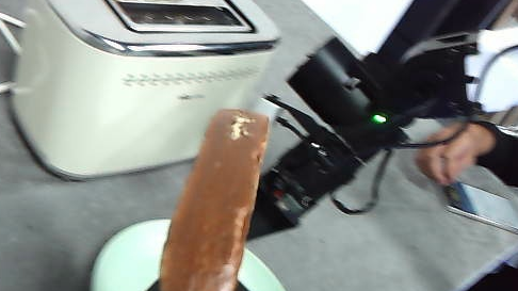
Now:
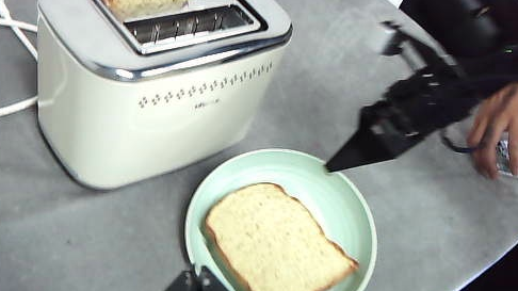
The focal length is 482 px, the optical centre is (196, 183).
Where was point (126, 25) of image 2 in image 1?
[120, 4]
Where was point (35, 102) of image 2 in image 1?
[9, 89]
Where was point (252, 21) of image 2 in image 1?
[241, 24]
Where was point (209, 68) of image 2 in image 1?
[199, 57]
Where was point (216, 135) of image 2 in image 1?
[196, 138]
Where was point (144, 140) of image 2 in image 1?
[124, 126]
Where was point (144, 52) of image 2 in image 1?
[136, 29]
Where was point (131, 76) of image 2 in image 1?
[122, 48]
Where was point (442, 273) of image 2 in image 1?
out of view
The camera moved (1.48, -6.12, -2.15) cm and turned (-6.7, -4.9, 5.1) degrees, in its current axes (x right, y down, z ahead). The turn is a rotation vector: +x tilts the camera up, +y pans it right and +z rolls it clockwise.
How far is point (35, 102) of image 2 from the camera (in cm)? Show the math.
Match in image 1: (9, 89)
Lens distortion: small
Without the rotation = (9, 89) rotated by (6.7, 4.9, -5.1) degrees = (41, 48)
Disparity in y = 48 − 102 = -54 px
Pixels from centre = 48 − 183 = -135 px
Depth = (focal length × move down − pixels from centre × move ahead) / disparity = (482 × (-6.12) − (-135) × (-2.15)) / (-54) = (-2949.84 − 290.25) / (-54) = -3240.09 / (-54) = 60.0 cm
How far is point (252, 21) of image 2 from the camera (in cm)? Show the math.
Match in image 1: (241, 24)
Lens distortion: small
Without the rotation = (241, 24) rotated by (6.7, 4.9, -5.1) degrees = (268, -49)
Disparity in y = -49 − 21 = -70 px
Pixels from centre = -49 − 183 = -232 px
Depth = (focal length × move down − pixels from centre × move ahead) / disparity = (482 × (-6.12) − (-232) × (-2.15)) / (-70) = (-2949.84 − 498.8) / (-70) = -3448.64 / (-70) = 49.3 cm
